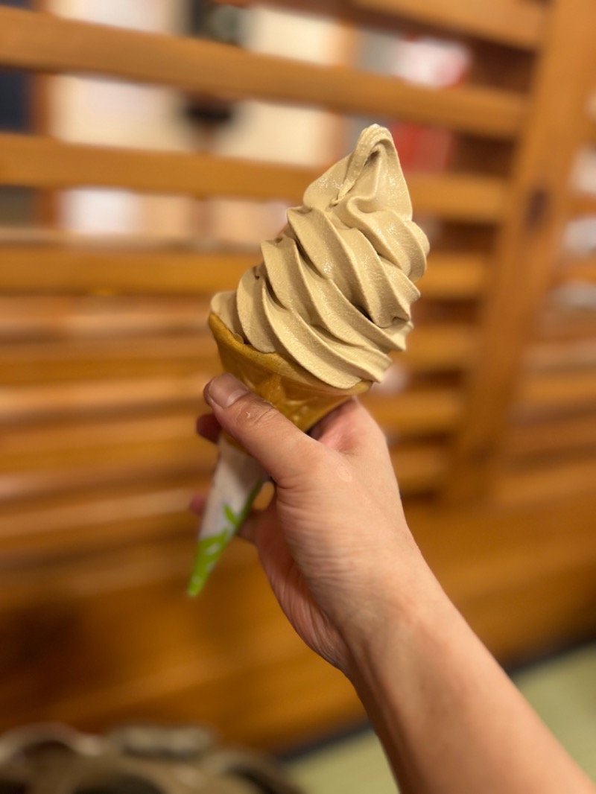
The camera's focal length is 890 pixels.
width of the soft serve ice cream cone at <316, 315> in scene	69 mm
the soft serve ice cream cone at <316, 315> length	195 mm
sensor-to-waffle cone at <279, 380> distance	362 mm
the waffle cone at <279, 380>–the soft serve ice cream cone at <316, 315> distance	32 mm
